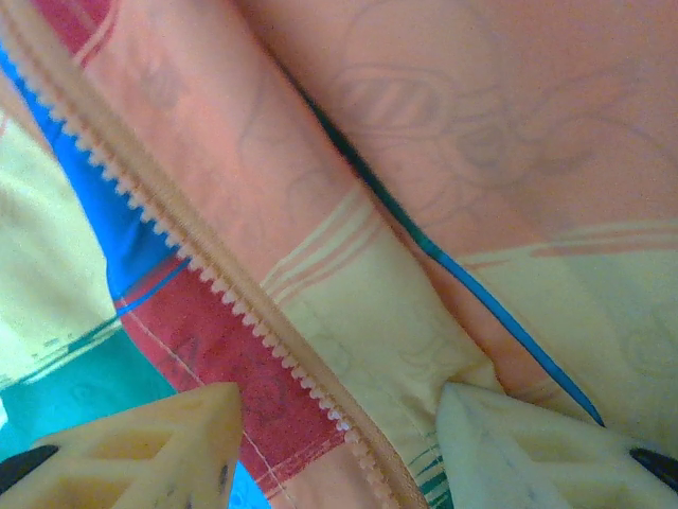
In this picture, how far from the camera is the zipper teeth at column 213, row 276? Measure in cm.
9 centimeters, roughly.

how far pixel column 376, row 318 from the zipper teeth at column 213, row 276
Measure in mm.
It's about 36 millimeters.

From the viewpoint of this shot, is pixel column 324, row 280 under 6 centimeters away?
No.

